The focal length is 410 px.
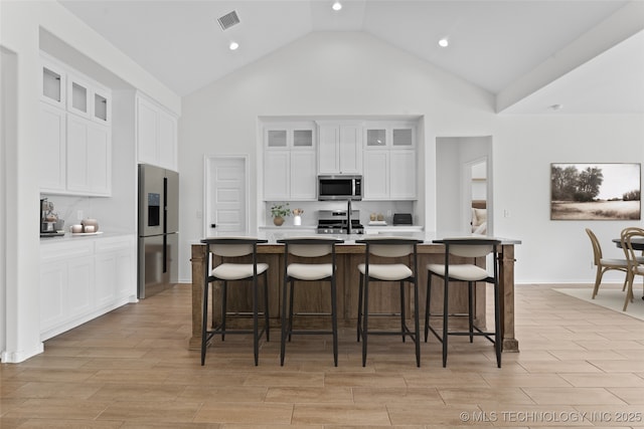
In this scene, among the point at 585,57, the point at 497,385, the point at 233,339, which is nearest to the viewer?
the point at 497,385

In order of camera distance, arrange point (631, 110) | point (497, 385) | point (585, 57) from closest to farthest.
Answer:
point (497, 385) < point (585, 57) < point (631, 110)

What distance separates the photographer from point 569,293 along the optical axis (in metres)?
5.52

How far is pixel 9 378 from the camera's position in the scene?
8.98 feet

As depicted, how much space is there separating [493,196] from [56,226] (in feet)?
19.2

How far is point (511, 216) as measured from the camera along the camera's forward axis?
20.9 feet

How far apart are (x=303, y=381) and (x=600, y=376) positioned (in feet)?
6.63

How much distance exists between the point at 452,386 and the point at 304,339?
1367 millimetres

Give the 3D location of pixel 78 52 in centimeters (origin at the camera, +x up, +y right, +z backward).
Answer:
(153, -230, -386)

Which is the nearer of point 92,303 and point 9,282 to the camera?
point 9,282

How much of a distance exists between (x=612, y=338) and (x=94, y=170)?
5.54 meters

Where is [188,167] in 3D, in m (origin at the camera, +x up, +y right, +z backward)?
(0.75, -2.12, -6.50)

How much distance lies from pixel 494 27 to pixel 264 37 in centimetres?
312

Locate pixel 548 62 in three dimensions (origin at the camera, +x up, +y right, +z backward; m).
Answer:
(1.84, 2.75, -4.94)

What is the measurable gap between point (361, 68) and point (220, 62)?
2.17m

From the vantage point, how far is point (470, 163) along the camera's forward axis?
7520 mm

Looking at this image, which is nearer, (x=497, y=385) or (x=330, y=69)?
(x=497, y=385)

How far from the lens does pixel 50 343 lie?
350 centimetres

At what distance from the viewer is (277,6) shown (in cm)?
534

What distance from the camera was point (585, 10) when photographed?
3.95m

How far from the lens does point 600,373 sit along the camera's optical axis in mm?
2830

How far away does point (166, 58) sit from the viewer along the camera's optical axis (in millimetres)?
5238

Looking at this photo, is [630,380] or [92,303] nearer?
[630,380]
